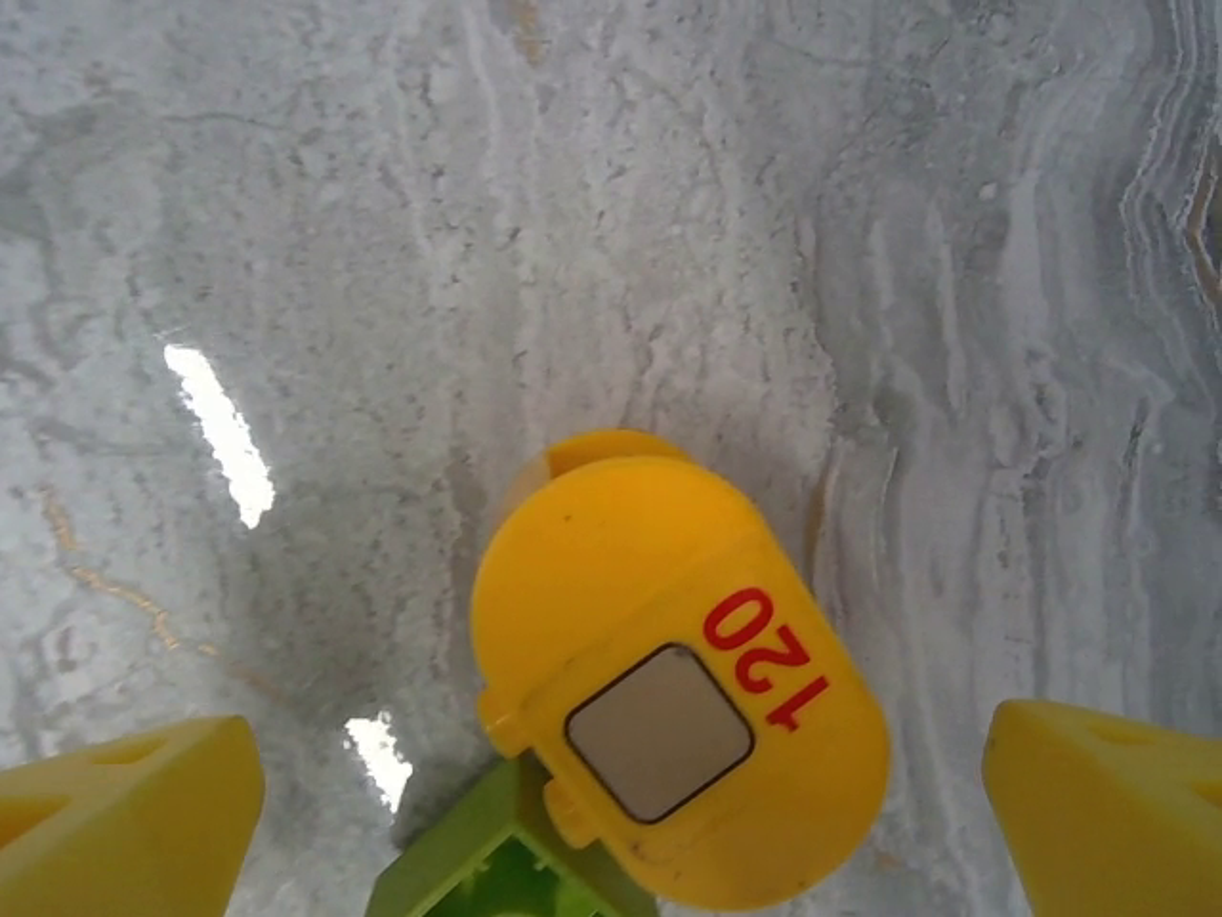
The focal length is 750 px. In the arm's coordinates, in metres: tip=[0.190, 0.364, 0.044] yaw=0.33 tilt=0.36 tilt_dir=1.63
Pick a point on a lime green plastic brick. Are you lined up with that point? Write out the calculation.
Lime green plastic brick: pixel (487, 870)
Spot straight below the gripper: (622, 741)
Error right in the image: about -0.019 m
Error up in the image: about -0.023 m
Image right, in the arm's axes = (cos(yaw), sin(yaw)) = (cos(0.33), sin(0.33)) = (0.946, 0.324)
Image up, in the arm's axes = (-sin(yaw), cos(yaw)) = (-0.324, 0.946)
Move = error right * image right + error up * image up = -0.019 * (0.946, 0.324) + (-0.023) * (-0.324, 0.946) = (-0.011, -0.028) m
Goal = tip + move = (0.190, 0.364) + (-0.011, -0.028) = (0.179, 0.336) m
Distance to move = sqrt((-0.011)^2 + (-0.028)^2) = 0.030 m
Lined up (within 0.02 m)? 0.030 >= 0.02, so no
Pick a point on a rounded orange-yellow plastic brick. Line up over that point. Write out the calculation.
Rounded orange-yellow plastic brick: pixel (669, 669)
Spot straight below the gripper: (622, 741)
Error right in the image: about 0.006 m
Error up in the image: about 0.011 m
Image right, in the arm's axes = (cos(yaw), sin(yaw)) = (cos(0.33), sin(0.33)) = (0.946, 0.324)
Image up, in the arm's axes = (-sin(yaw), cos(yaw)) = (-0.324, 0.946)
Move = error right * image right + error up * image up = 0.006 * (0.946, 0.324) + 0.011 * (-0.324, 0.946) = (0.002, 0.012) m
Goal = tip + move = (0.190, 0.364) + (0.002, 0.012) = (0.192, 0.376) m
Distance to move = sqrt(0.002^2 + 0.012^2) = 0.012 m
Already lined up (within 0.02 m)? 0.012 < 0.02, so yes
